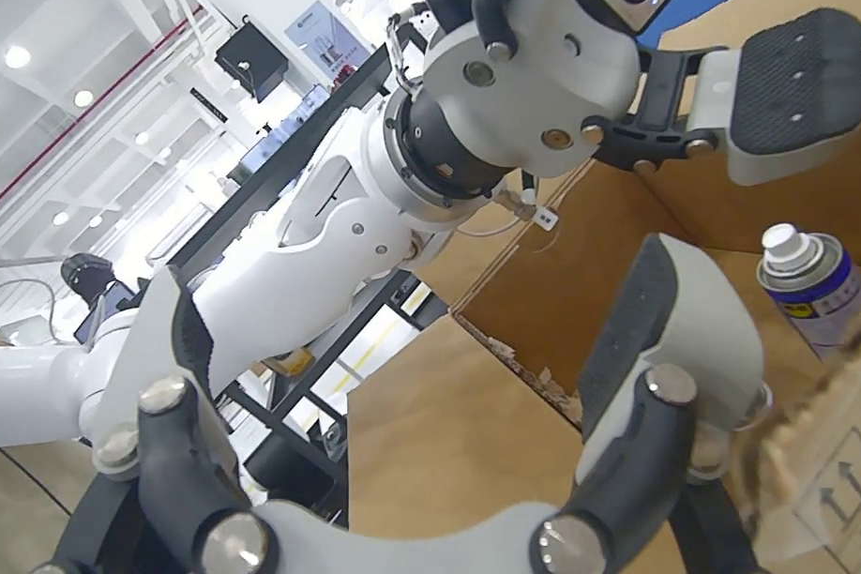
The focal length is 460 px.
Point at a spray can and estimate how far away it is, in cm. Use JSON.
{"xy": [808, 288], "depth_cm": 23.0}
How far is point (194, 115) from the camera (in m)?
5.326
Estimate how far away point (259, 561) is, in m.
0.053
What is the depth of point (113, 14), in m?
4.523
